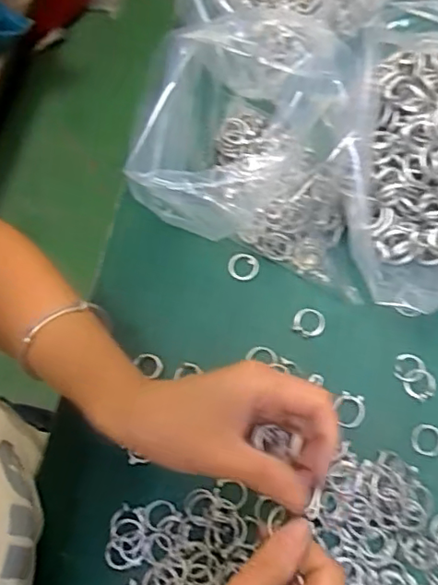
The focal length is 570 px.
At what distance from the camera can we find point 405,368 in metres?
0.425

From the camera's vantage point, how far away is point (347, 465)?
40.0 centimetres

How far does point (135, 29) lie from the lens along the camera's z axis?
4.937ft

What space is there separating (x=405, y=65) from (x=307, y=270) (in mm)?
167

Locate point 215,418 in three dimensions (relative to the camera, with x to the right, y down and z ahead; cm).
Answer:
(-0.1, 6.2, 28.4)

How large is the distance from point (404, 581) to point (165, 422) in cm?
21.1

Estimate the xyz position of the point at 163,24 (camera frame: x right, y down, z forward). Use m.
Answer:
(-0.143, -0.706, 1.524)

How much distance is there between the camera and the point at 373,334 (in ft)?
1.431

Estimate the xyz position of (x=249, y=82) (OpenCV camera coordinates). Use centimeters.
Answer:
(2.6, -17.4, 47.7)

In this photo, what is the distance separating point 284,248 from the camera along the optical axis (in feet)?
1.518

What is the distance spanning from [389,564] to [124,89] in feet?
4.315

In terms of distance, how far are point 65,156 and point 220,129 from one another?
1.028 meters

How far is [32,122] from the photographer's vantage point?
4.708ft

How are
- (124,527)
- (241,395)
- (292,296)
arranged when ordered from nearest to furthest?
(241,395) < (124,527) < (292,296)

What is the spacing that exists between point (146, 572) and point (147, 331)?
0.563 ft

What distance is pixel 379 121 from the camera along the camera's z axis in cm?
40.3

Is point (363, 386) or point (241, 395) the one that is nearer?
point (241, 395)

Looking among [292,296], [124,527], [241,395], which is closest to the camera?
[241,395]

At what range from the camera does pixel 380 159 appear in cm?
39.6

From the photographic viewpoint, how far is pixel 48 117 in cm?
143.6

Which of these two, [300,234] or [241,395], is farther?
[300,234]

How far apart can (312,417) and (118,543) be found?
0.625ft

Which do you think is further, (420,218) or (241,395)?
(420,218)
